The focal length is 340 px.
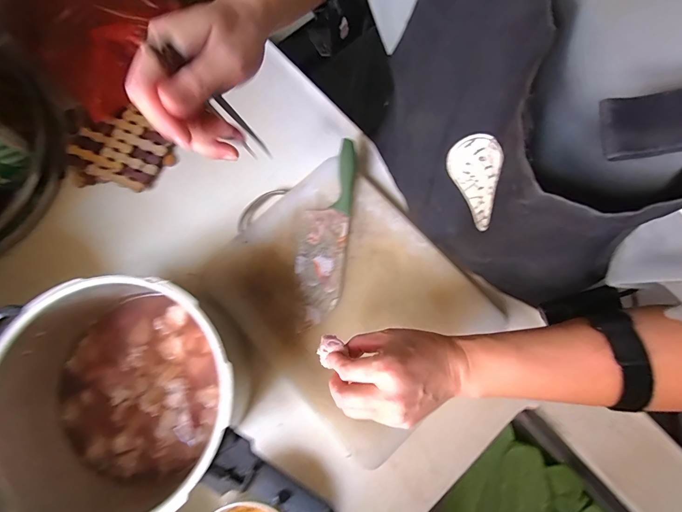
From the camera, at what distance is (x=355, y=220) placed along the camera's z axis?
0.501m

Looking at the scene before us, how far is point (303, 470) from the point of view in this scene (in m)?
0.461

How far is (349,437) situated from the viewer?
446 millimetres

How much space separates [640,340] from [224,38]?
0.389 metres

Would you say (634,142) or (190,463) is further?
(190,463)

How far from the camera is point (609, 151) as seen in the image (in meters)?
0.141

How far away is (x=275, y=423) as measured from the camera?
1.545ft

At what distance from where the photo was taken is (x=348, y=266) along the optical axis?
488 millimetres

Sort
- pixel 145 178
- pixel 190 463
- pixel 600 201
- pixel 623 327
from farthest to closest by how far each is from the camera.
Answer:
pixel 145 178, pixel 190 463, pixel 623 327, pixel 600 201

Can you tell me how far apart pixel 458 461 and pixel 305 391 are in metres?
0.226

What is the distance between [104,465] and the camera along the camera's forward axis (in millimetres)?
400

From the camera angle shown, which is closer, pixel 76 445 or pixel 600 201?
pixel 600 201

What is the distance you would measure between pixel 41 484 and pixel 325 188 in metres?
0.465

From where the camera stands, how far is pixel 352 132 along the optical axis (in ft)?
1.847

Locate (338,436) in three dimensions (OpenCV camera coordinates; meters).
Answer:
(-0.004, 0.236, 0.452)

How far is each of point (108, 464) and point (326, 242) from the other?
373 mm

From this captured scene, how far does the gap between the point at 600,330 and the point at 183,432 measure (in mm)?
441

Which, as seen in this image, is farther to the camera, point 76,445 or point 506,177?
point 76,445

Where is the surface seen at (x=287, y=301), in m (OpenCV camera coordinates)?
(-0.074, 0.062, 0.476)

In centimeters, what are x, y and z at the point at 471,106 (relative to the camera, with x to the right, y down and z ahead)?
(8.9, -10.2, 23.5)

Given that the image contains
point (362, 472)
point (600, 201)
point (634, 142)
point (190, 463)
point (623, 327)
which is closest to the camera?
point (634, 142)

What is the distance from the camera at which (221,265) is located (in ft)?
1.593

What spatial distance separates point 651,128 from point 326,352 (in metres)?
0.302
